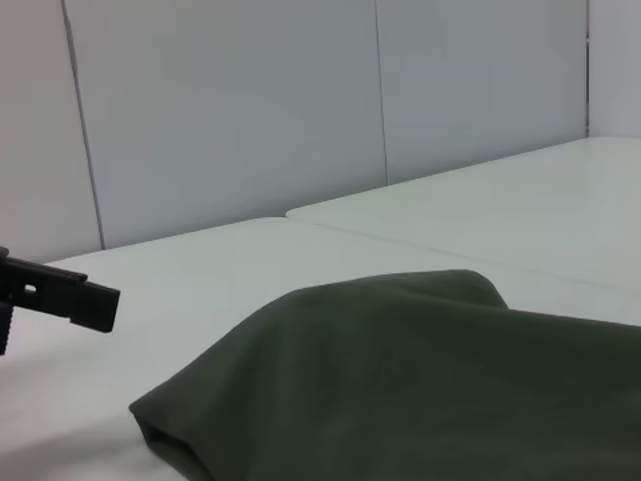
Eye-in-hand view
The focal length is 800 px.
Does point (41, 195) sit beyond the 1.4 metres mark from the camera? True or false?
false
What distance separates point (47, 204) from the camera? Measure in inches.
about 31.6 inches
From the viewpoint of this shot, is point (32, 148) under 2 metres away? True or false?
true
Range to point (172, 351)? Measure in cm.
about 54.2 centimetres
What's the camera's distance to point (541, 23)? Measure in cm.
about 116.3 centimetres
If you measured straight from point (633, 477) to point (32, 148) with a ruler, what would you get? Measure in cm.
about 63.7 centimetres
